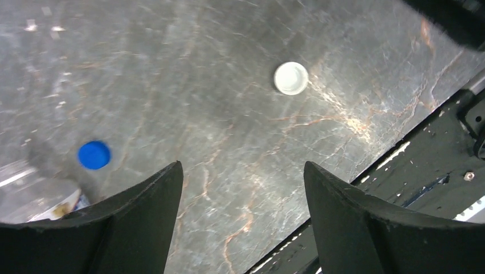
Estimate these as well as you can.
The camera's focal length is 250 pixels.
Q: Which way should the gripper move sideways to back away from the solid blue cap located at 94,154, right or left, from the camera's view?
[A] left
[B] right
A: B
Q: Reading across the image the way English is read, which one comes later, the whitish cap located at 291,77 or the solid blue cap located at 94,154?
[A] the whitish cap
[B] the solid blue cap
A: A
Q: Without any mirroring error, which side of the gripper does the whitish cap located at 291,77 show up on in the camera image, right or left?
[A] left
[B] right
A: B
